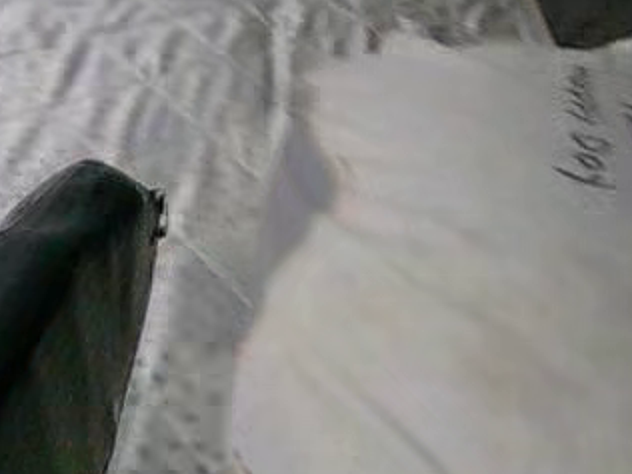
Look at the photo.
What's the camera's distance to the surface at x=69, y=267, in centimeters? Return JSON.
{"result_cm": 7.4}

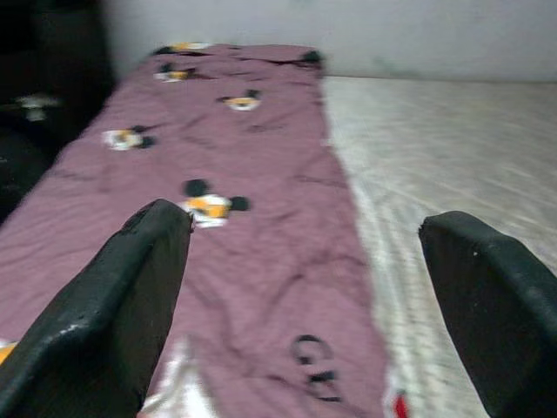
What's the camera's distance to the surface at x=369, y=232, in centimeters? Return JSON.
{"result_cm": 65.1}

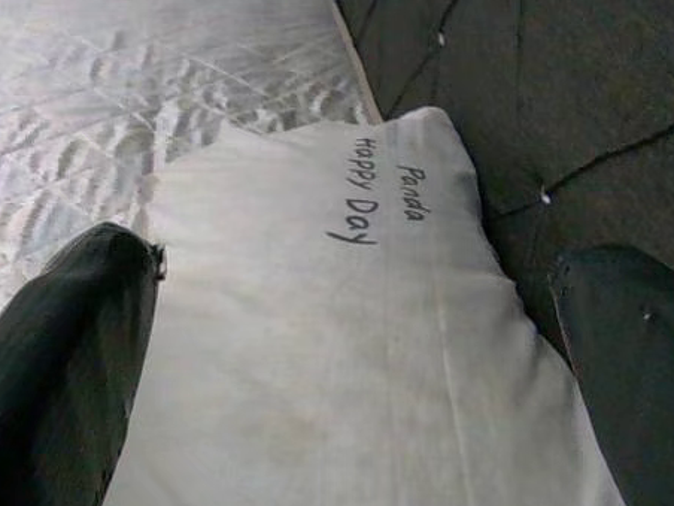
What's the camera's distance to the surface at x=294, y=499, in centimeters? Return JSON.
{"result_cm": 27.5}

